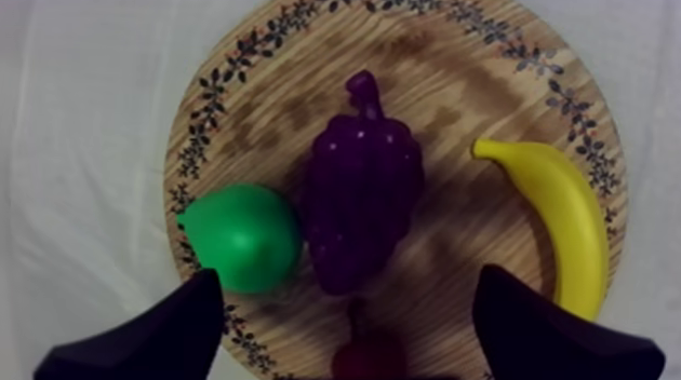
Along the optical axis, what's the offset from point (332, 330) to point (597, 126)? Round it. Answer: -7 cm.
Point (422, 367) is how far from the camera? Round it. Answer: 28 cm.
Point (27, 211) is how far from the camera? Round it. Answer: 36 cm.
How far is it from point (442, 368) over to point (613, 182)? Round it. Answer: 17 cm.
